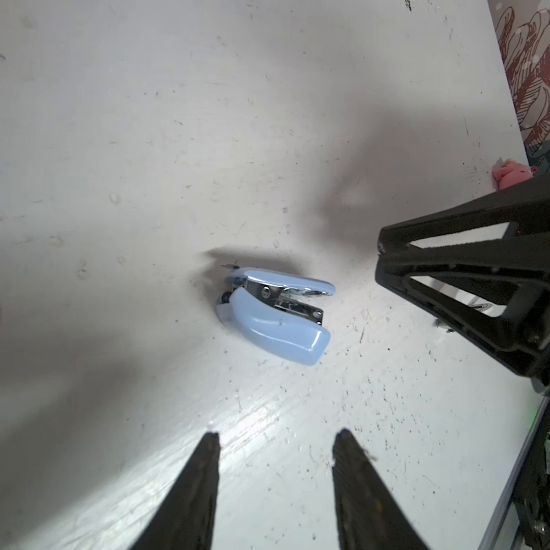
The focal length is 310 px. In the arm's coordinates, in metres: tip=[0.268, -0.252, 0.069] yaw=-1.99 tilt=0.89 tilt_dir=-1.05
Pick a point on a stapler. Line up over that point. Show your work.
Stapler: pixel (274, 317)
Going straight down, the gripper lands at: (197, 413)
Gap right in the image ≈ 0.024 m
Gap up in the image ≈ 0.039 m
Image right, in the arm's axes = (cos(yaw), sin(yaw)) = (cos(-1.99), sin(-1.99)) = (-0.407, -0.913)
Image up, in the arm's axes = (-sin(yaw), cos(yaw)) = (0.913, -0.407)
Move = gap right · image right + gap up · image up = 0.024 · (-0.407, -0.913) + 0.039 · (0.913, -0.407) = (0.026, -0.038) m
Target = tip + move = (0.268, -0.252) + (0.026, -0.038) = (0.294, -0.290) m
Length of the move = √(0.026² + (-0.038)²) = 0.046 m
Already lined up (within 0.02 m)? 0.046 ≥ 0.02, so no
